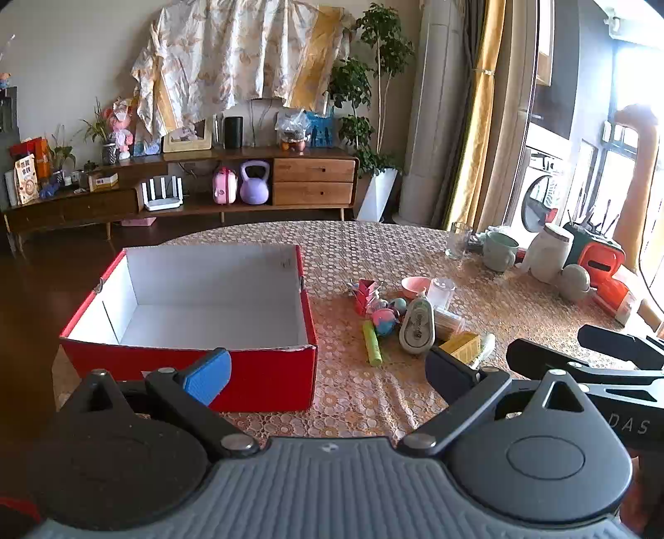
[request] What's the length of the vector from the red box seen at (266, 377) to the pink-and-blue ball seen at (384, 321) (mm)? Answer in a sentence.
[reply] A string stretched from the red box seen at (266, 377) to the pink-and-blue ball seen at (384, 321) would measure 211 mm.
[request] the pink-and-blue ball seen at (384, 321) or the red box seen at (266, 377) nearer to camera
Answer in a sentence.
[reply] Between the pink-and-blue ball seen at (384, 321) and the red box seen at (266, 377), the one that comes first in depth is the red box.
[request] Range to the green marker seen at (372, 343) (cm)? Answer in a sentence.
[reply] The green marker seen at (372, 343) has a depth from the camera of 41.3 cm.
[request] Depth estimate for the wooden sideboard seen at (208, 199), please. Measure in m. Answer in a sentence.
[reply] Seen from the camera, the wooden sideboard seen at (208, 199) lies at a depth of 1.831 m.
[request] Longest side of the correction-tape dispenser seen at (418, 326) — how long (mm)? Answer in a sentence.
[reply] The span of the correction-tape dispenser seen at (418, 326) along its longest direction is 82 mm.
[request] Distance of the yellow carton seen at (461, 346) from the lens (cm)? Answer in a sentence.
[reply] The yellow carton seen at (461, 346) is at a depth of 37.7 cm.
